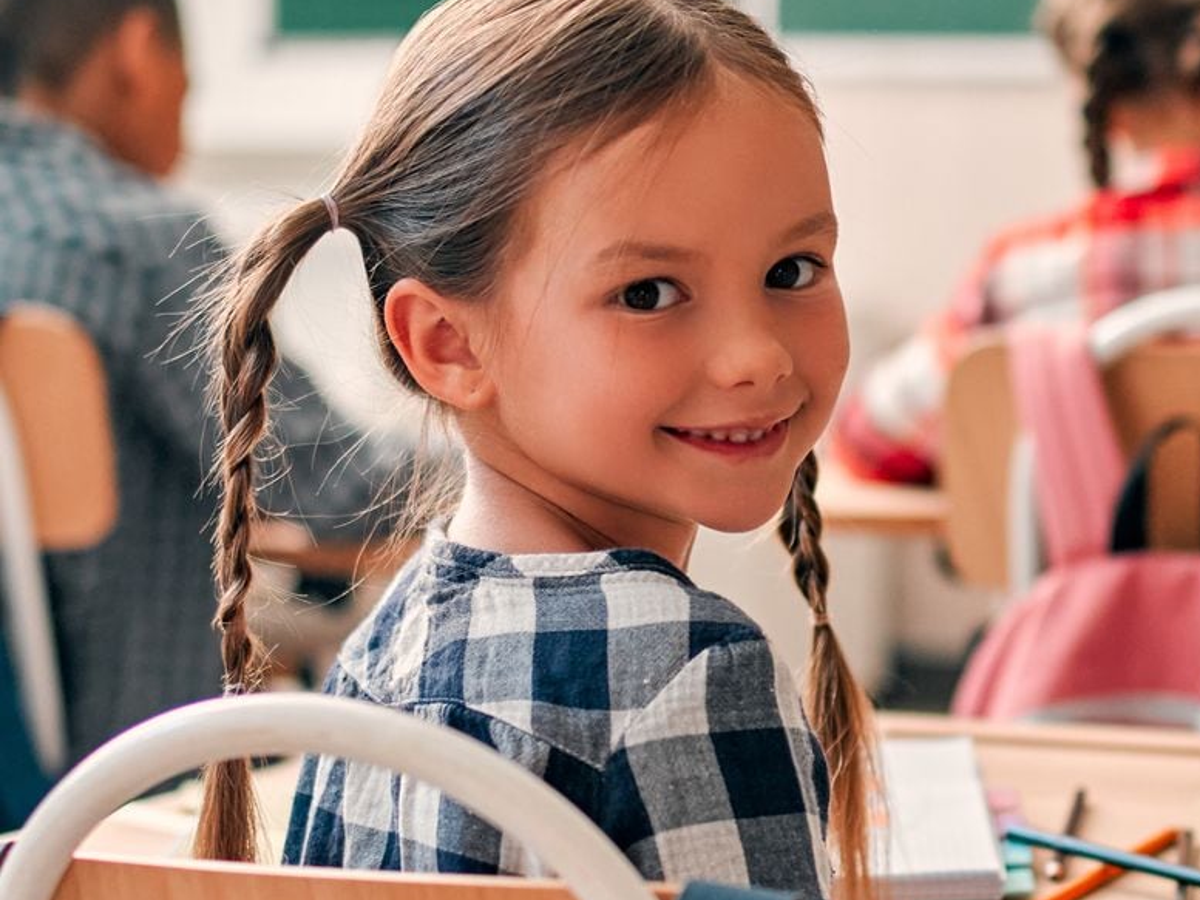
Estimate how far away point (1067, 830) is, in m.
1.84
